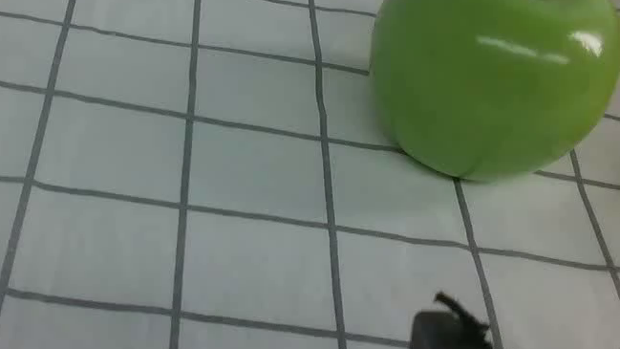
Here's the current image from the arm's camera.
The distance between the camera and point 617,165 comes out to 34.0 cm.
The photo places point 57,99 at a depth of 27.4 cm.
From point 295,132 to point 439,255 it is 6.3 cm.
